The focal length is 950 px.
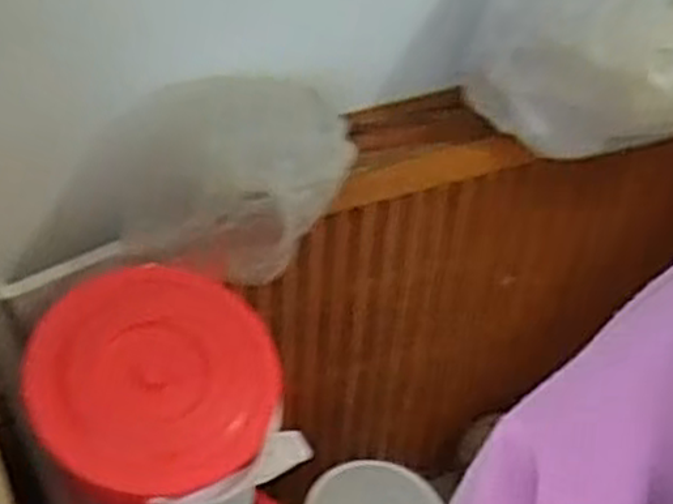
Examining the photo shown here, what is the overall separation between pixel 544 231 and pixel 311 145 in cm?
42.4

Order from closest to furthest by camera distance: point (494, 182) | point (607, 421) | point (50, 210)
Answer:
1. point (607, 421)
2. point (50, 210)
3. point (494, 182)

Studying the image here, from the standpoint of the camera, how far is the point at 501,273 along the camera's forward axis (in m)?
1.388

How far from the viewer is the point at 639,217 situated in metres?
1.404

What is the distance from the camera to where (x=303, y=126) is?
1092 millimetres

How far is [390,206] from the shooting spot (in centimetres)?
123.5

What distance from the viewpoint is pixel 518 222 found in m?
1.333

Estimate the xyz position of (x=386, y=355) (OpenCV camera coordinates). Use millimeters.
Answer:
(71, 155, 1405)

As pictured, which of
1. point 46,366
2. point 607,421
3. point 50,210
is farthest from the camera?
point 50,210

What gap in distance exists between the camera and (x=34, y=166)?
103.9cm

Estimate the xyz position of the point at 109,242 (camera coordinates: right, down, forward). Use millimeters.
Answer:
(-274, -11, 1127)

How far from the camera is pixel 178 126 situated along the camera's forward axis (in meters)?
1.030

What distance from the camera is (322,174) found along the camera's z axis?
111.6cm

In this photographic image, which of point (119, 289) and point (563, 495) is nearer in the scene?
point (563, 495)

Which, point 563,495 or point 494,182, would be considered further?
point 494,182

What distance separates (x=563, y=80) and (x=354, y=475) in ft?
1.959

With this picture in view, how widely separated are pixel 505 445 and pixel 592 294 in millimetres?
1335

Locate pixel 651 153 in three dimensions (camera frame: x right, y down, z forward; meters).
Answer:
(0.421, -0.131, 1.329)

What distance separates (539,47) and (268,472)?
1.966 feet

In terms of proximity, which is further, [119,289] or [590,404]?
[119,289]

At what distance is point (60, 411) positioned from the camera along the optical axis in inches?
34.58

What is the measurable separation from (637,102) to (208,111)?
1.789ft

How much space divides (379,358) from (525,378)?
251 mm
